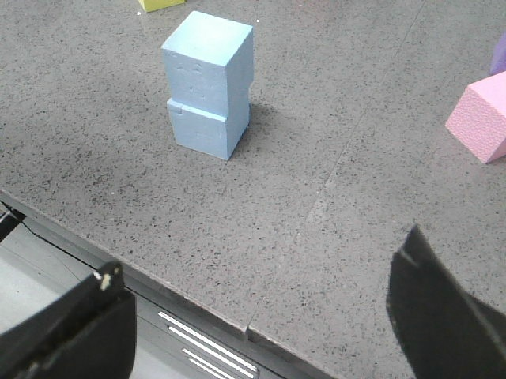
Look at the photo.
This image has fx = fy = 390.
Q: Are my fingertips within 0.18 m of the block located at x=477, y=121? Return a boolean.
A: false
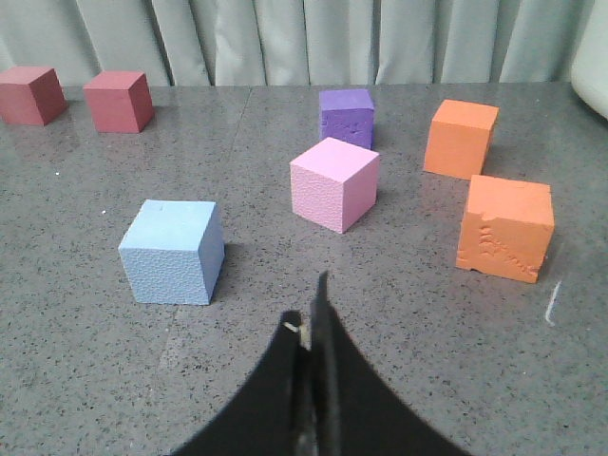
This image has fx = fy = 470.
Q: Are my fingertips within 0.1 m of the block located at x=172, y=246? Return a boolean.
A: false
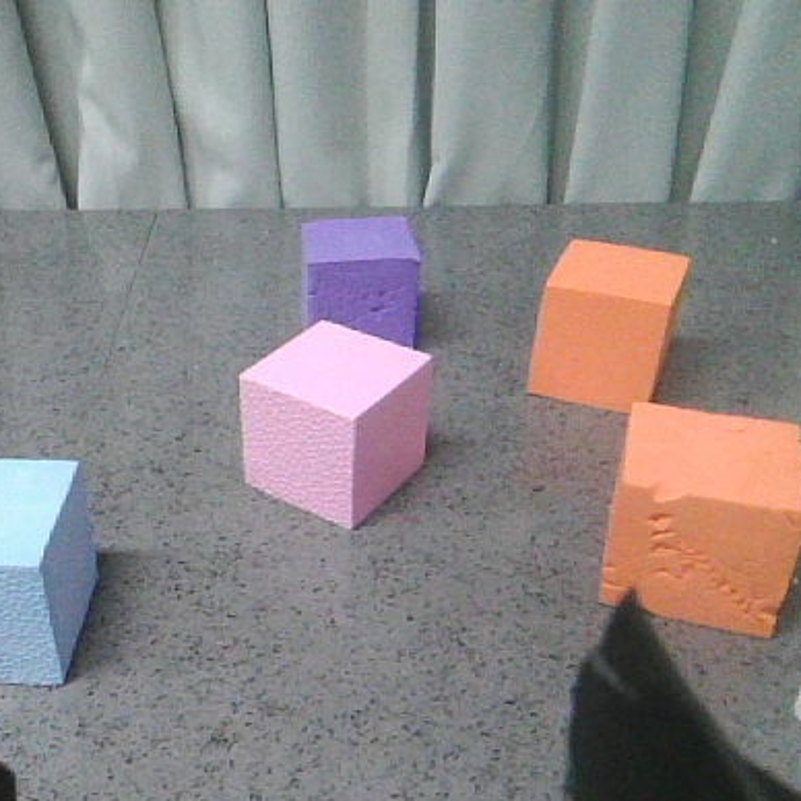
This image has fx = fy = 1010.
Q: Are my fingertips within 0.21 m of the block located at x=711, y=500? Return a boolean.
A: false
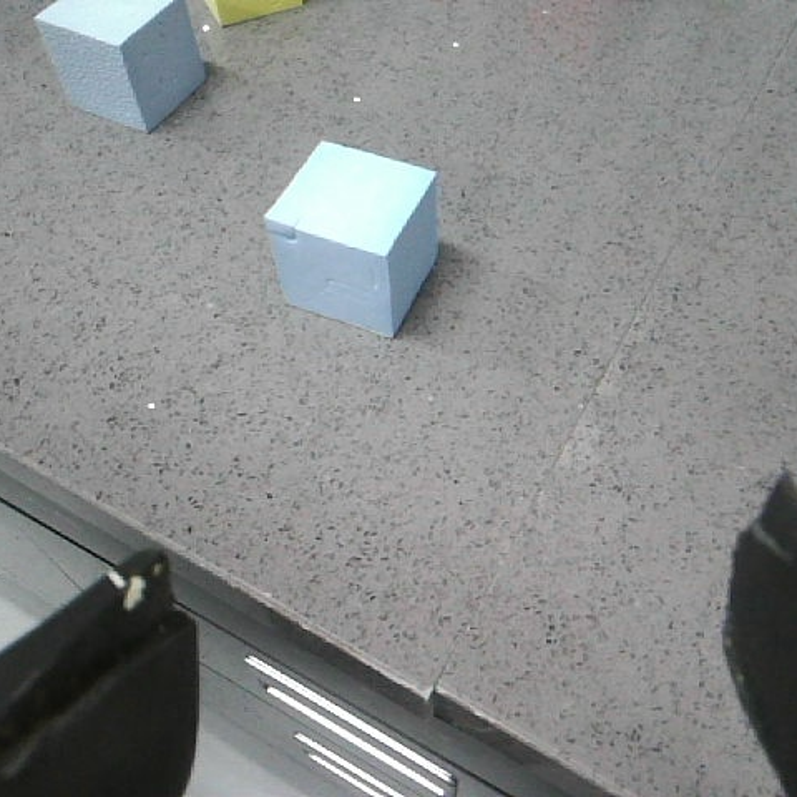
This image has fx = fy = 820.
Q: Are my fingertips within 0.4 m of the block located at x=352, y=231? Return a boolean.
A: true
